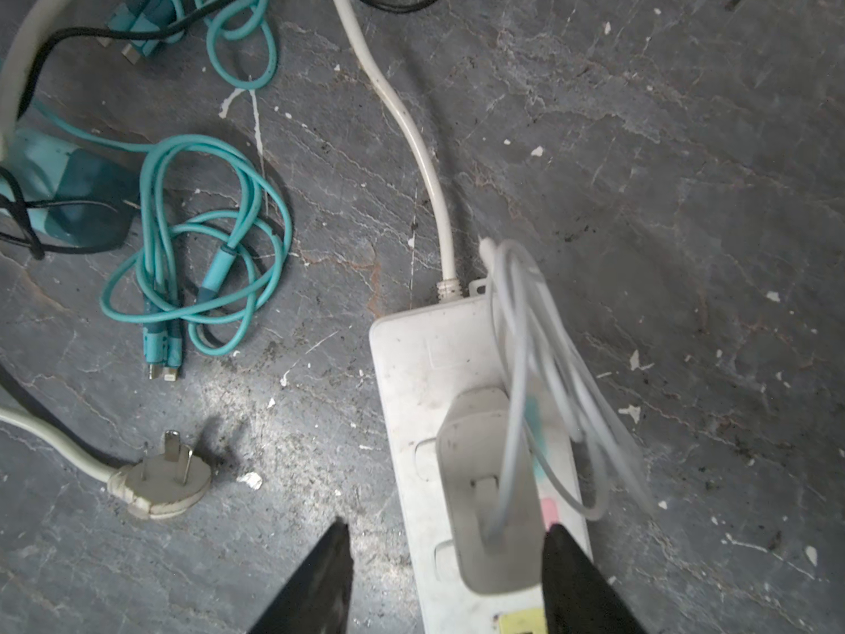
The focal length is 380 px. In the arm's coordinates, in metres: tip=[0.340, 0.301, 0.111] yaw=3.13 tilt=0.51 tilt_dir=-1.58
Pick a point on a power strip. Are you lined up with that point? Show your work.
Power strip: at (435, 356)
Where the gripper would land: (454, 521)
Error right in the picture ≈ -0.008 m
Error up in the picture ≈ 0.040 m
Picture right, in the arm's axes = (cos(yaw), sin(yaw)) = (cos(3.13), sin(3.13)) = (-1.000, 0.012)
Picture up, in the arm's axes = (-sin(yaw), cos(yaw)) = (-0.012, -1.000)
Move = error right × picture right + error up × picture up = -0.008 × (-1.000, 0.012) + 0.040 × (-0.012, -1.000) = (0.008, -0.040) m
New position = tip + move = (0.340, 0.301) + (0.008, -0.040) = (0.348, 0.261) m
Distance to move = √(0.008² + (-0.040)²) = 0.041 m
Lined up (within 0.02 m)? 0.041 ≥ 0.02, so no
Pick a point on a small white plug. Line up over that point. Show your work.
Small white plug: at (160, 486)
Where the gripper would land: (454, 521)
Error right in the picture ≈ -0.130 m
Error up in the picture ≈ -0.015 m, after correcting for the viewing angle (in raw pixels, the point is above the landing spot)
Picture right, in the arm's axes = (cos(yaw), sin(yaw)) = (cos(3.13), sin(3.13)) = (-1.000, 0.012)
Picture up, in the arm's axes = (-sin(yaw), cos(yaw)) = (-0.012, -1.000)
Move = error right × picture right + error up × picture up = -0.130 × (-1.000, 0.012) + (-0.015) × (-0.012, -1.000) = (0.130, 0.013) m
New position = tip + move = (0.340, 0.301) + (0.130, 0.013) = (0.470, 0.314) m
Distance to move = √(0.130² + 0.013²) = 0.131 m
Already lined up (within 0.02 m)? 0.131 ≥ 0.02, so no
